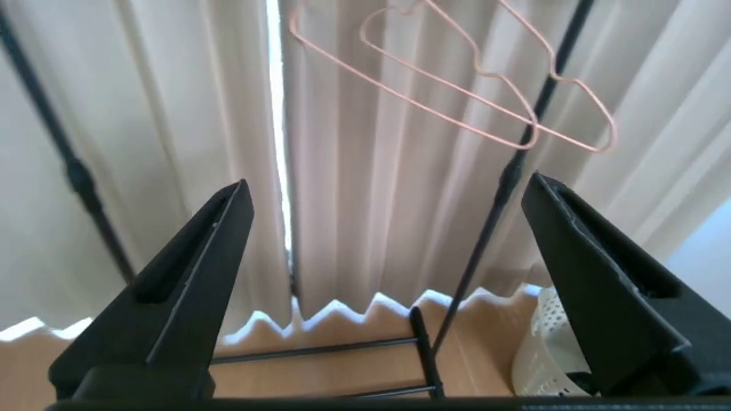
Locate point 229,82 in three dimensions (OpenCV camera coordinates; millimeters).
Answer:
(-265, -245, 737)

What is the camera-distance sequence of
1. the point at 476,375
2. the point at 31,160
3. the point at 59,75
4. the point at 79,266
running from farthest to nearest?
1. the point at 476,375
2. the point at 79,266
3. the point at 31,160
4. the point at 59,75

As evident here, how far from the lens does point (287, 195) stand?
0.925 m

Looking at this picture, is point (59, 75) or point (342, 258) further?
point (342, 258)

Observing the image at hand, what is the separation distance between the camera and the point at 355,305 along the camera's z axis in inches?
51.36

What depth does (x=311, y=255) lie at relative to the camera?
1.060 m

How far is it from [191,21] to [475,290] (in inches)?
49.47

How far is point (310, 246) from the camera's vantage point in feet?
3.371

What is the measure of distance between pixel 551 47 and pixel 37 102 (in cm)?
88.8

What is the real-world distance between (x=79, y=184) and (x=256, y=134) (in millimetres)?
329

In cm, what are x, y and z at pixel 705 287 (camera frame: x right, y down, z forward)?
(119.0, 28.2, 129.0)

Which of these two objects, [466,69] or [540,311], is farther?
[540,311]

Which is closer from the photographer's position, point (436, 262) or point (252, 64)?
point (252, 64)

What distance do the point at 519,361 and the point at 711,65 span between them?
90.5 cm

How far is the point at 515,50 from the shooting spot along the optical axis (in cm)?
80.5

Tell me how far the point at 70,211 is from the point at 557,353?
4.996 feet

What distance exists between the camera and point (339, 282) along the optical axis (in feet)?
4.139

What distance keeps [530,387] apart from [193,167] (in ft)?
3.580

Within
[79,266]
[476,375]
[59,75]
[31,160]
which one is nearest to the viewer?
[59,75]

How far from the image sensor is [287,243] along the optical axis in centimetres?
104.2

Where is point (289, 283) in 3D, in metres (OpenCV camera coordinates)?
(-0.224, 0.236, 1.135)

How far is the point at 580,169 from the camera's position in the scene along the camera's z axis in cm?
100.3

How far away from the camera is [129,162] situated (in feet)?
2.599
